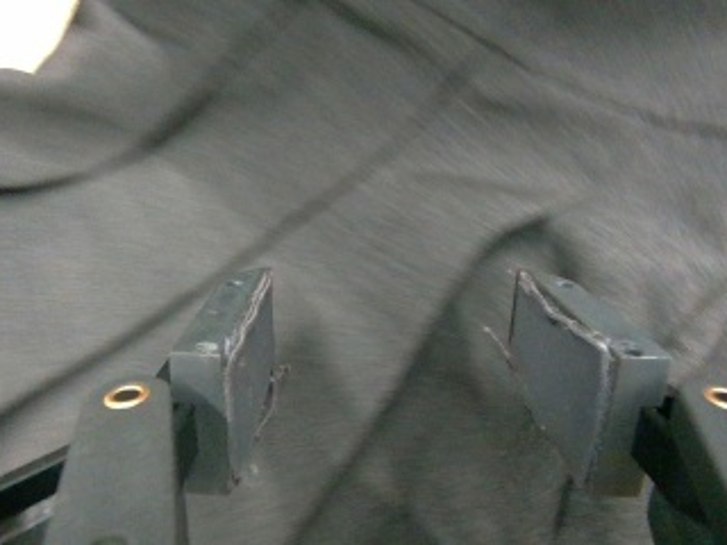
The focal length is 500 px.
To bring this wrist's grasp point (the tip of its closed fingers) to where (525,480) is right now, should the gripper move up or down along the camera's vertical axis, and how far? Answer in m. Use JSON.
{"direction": "down", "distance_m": 0.043}

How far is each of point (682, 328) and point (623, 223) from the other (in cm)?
3.7

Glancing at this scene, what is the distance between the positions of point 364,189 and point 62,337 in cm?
9.8

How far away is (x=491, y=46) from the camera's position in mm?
192

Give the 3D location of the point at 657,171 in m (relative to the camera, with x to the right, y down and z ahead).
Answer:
(0.098, -0.034, 0.166)

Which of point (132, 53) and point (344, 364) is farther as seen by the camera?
point (132, 53)

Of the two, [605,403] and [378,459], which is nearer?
[605,403]

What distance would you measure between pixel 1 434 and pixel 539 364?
0.127 m

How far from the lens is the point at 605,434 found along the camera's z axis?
0.070 m

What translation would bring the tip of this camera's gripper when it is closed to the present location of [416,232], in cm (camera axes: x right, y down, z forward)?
(1.1, -1.9, 3.8)

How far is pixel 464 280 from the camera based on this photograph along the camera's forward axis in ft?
0.440

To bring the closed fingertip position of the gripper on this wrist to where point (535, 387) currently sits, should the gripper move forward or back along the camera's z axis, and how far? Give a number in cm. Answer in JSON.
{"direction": "back", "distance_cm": 2.5}

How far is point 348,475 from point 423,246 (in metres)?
0.067

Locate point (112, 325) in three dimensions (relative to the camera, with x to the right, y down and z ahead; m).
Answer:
(-0.070, 0.015, 0.136)

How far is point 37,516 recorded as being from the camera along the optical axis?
0.059 m

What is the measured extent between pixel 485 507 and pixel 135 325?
0.102 m

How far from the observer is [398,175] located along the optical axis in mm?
163

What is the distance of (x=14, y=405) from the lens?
125 millimetres

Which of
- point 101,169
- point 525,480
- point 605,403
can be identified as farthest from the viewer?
point 101,169

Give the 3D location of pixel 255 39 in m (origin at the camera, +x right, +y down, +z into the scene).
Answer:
(-0.042, -0.091, 0.190)

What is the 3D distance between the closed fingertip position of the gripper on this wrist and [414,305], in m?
0.028

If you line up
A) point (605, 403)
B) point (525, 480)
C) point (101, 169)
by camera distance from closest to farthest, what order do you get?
point (605, 403)
point (525, 480)
point (101, 169)

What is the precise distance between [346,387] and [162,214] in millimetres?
80

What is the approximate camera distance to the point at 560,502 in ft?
0.363

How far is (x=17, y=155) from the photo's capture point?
163 millimetres

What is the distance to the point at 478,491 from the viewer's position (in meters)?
0.119

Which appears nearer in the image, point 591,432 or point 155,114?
point 591,432
